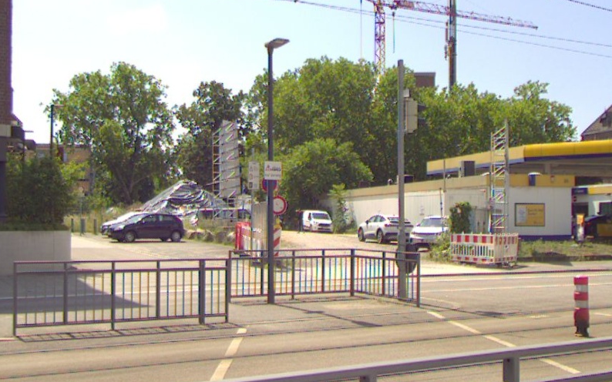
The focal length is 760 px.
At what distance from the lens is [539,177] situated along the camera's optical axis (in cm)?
4360

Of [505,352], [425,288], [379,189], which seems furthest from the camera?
[379,189]

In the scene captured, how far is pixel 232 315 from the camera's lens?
37.6 feet

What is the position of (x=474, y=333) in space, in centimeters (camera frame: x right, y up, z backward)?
(216, -178, -1012)

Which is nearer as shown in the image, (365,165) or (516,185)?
(516,185)

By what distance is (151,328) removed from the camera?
33.6 feet

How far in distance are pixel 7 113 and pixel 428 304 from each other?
535 inches

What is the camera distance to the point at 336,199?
62.8 metres

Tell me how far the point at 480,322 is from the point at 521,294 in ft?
12.4

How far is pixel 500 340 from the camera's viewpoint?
9.72 meters

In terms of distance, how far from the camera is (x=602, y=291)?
1580 centimetres

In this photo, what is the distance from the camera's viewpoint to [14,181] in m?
25.2

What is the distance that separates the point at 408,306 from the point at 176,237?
23.5 metres

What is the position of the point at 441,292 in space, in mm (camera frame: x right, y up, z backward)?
(2583, -1894, -15059)

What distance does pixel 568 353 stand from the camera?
891 centimetres

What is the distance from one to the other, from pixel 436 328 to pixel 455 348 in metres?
1.48

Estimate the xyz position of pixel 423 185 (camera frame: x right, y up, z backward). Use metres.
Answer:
(6.53, 0.29, -43.83)

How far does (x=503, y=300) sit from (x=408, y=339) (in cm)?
513

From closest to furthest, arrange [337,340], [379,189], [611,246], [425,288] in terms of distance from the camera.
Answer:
[337,340], [425,288], [611,246], [379,189]

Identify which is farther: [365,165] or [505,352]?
[365,165]

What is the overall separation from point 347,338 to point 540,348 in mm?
2253

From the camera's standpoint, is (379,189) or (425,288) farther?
(379,189)

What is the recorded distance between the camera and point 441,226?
29947 millimetres
